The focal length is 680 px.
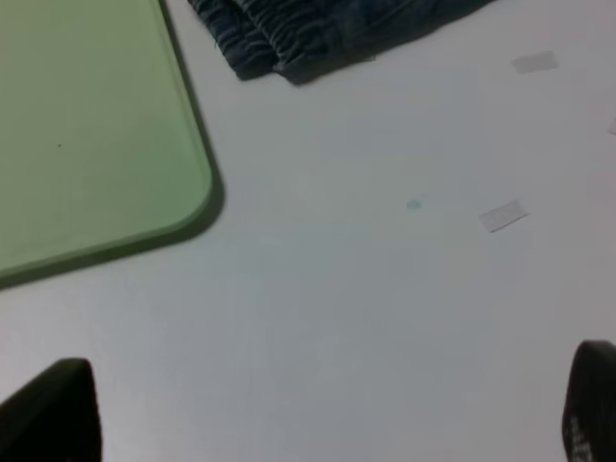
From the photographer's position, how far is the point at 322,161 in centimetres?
41.6

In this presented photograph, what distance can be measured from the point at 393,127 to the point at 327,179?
0.057 metres

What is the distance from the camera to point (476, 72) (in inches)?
17.84

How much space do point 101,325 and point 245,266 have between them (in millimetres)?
82

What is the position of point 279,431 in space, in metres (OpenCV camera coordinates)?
(-0.014, 0.098, 0.335)

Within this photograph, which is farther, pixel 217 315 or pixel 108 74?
pixel 108 74

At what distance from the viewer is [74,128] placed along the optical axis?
0.425m

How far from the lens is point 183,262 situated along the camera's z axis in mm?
381

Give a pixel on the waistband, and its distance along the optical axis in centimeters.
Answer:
(275, 28), 43.8 centimeters

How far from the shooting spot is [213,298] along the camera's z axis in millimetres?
370

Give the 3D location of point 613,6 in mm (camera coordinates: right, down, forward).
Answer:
(213, -157, 486)

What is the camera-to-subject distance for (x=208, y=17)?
0.457 m

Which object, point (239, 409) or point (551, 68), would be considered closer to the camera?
point (239, 409)

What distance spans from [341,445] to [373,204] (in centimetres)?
13.9

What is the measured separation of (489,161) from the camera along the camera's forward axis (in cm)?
41.6

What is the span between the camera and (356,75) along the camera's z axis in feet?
1.472

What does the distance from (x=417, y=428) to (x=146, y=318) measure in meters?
0.150
